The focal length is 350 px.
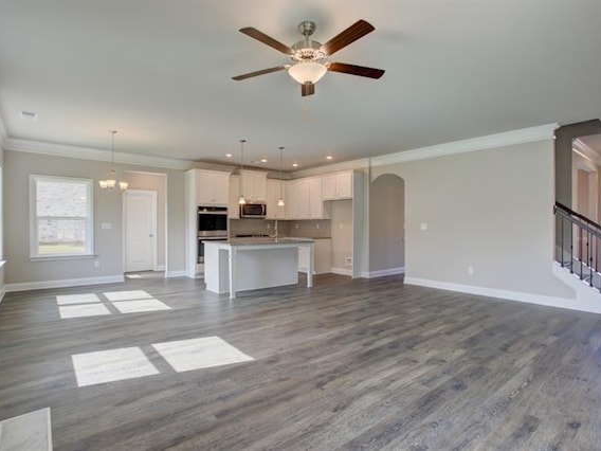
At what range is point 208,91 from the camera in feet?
12.7

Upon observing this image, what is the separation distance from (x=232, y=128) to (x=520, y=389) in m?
4.68

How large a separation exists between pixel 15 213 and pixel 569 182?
358 inches

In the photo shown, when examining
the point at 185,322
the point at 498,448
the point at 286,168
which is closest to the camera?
the point at 498,448

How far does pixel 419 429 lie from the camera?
2090 millimetres

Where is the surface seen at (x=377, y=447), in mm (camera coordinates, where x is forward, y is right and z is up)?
(1916, 420, -1214)

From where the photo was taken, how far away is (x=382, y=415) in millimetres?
2235

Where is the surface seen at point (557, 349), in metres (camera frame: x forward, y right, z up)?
(3.37, 2.47, -1.20)

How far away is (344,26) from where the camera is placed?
261 cm

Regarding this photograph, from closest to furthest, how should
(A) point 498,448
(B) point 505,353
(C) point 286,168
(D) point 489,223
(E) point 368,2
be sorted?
(A) point 498,448, (E) point 368,2, (B) point 505,353, (D) point 489,223, (C) point 286,168

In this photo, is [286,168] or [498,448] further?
[286,168]

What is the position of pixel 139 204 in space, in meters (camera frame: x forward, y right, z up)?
(9.09, -4.19, 0.54)

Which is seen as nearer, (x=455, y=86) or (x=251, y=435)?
(x=251, y=435)

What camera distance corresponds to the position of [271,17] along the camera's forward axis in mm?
2506

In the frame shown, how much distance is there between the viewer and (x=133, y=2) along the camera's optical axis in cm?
233

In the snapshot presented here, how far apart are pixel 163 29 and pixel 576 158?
6701 mm

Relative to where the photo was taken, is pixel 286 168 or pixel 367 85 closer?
pixel 367 85

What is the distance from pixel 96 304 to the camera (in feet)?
17.0

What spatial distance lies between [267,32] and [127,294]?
4.90 metres

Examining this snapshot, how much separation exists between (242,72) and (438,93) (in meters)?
2.15

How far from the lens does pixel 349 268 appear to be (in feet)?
27.2

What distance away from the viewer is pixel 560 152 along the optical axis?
5367 millimetres

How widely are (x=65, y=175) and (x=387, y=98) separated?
5.97 m
